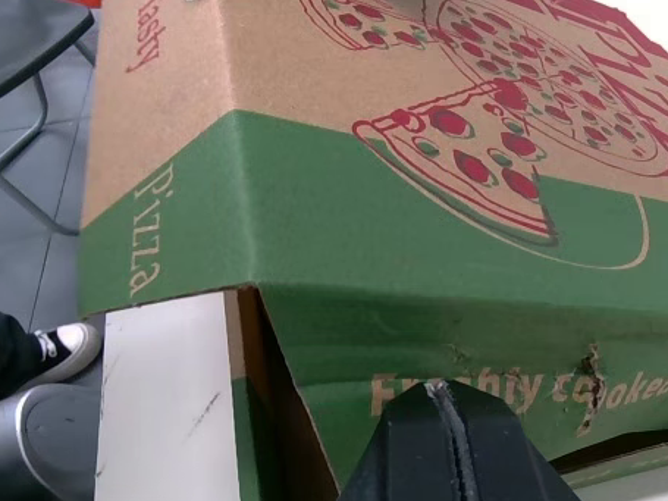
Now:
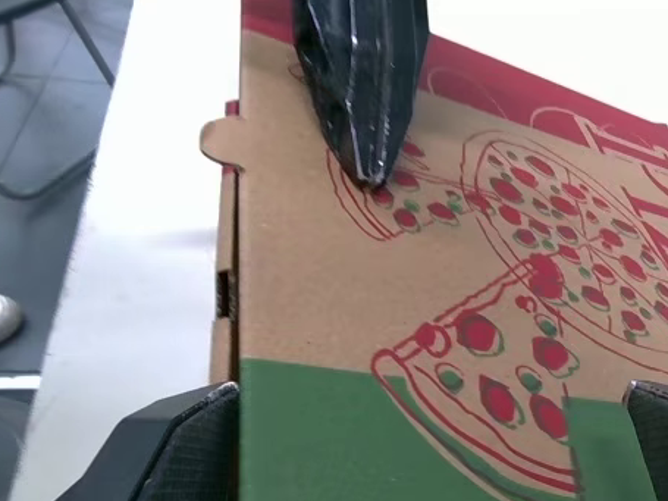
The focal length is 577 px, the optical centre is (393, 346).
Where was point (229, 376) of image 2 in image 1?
moved
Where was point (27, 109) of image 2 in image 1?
[68, 151]
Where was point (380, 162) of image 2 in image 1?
moved
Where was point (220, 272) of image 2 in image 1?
moved
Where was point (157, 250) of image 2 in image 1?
hidden
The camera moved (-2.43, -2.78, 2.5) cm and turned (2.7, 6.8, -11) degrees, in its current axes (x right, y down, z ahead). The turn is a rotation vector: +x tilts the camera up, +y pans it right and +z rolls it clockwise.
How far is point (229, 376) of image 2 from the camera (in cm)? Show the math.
Match in image 1: it moved, so can't triangulate
Estimated depth ≈ 10.7 cm
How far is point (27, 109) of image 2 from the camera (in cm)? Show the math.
Match in image 1: (68, 151)
Lens distortion: small
With the camera's turn undone = (68, 151) rotated by (-2.7, -6.8, 11) degrees = (23, 100)
Parallax in y = 100 − 109 = -9 px, too small to triangulate
Estimated depth ≈ 111.4 cm
